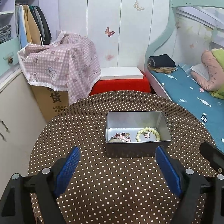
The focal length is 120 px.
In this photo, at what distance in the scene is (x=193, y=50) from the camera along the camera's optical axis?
133.4cm

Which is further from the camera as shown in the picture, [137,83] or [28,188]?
[137,83]

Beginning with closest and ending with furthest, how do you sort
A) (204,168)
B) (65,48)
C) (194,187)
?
(194,187), (204,168), (65,48)

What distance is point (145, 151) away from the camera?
248 millimetres

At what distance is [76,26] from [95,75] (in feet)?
2.312

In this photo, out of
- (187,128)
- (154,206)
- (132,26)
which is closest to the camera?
(154,206)

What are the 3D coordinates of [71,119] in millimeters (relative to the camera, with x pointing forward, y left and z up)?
(374, 133, -25)

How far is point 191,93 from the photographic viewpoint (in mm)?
1016

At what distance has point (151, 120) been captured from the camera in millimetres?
313

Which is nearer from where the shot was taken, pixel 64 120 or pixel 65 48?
pixel 64 120

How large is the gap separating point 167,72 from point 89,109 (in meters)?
1.293

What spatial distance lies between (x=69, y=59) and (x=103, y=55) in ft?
2.694

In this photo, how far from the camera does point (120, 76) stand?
4.381 ft

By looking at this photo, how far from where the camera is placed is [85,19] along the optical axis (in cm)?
109.1

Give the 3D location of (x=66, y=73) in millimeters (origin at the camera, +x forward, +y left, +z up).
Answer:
(783, 334, 276)

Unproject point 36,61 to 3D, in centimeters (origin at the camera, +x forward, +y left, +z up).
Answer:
(71.1, 57.4, 38.4)

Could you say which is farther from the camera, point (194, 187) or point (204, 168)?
point (204, 168)

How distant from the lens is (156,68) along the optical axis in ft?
4.337

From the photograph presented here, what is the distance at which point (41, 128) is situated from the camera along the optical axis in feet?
3.455

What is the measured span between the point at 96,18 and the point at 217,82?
5.202 ft

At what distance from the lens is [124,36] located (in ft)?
4.201

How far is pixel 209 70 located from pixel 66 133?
5.080 feet

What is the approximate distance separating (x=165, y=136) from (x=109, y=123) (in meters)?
0.150
